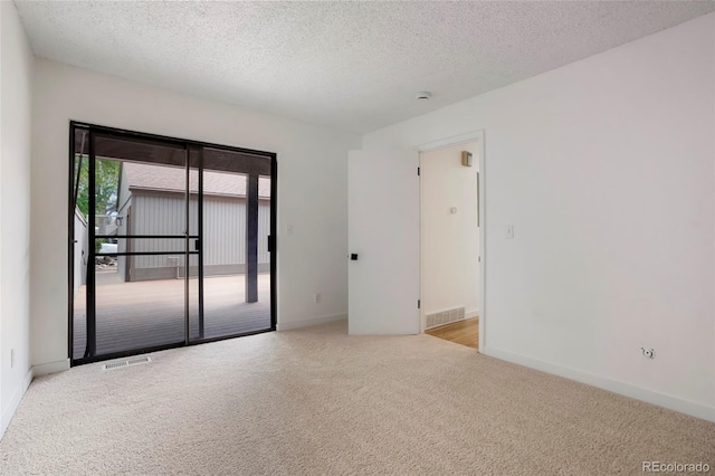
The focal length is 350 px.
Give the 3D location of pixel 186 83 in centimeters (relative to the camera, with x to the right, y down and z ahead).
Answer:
(-158, -142, 322)

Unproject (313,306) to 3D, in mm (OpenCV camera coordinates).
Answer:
(-553, 862, 4391)

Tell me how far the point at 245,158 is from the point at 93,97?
159 centimetres

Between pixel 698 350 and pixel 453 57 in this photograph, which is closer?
pixel 698 350

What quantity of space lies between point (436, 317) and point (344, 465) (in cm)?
284

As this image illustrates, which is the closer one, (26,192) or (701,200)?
(701,200)

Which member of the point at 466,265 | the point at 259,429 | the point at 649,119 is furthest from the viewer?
the point at 466,265

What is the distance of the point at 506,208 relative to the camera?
320 centimetres

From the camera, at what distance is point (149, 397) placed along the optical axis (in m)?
2.40

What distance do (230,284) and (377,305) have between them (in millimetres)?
2691

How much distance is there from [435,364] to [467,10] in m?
2.64

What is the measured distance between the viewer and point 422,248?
416 cm

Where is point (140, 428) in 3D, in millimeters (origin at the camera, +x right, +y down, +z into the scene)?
(-1242, 1089, 2002)

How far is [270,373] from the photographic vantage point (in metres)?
2.82

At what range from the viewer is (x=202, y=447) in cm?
183

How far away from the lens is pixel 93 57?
9.13 feet

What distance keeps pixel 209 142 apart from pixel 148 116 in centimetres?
58

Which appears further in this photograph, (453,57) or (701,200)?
(453,57)

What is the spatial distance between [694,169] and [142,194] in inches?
173

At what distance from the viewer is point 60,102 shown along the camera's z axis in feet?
9.51

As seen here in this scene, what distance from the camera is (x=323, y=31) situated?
7.84 feet

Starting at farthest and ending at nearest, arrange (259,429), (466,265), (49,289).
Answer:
(466,265) > (49,289) > (259,429)

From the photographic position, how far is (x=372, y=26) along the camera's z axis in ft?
7.61
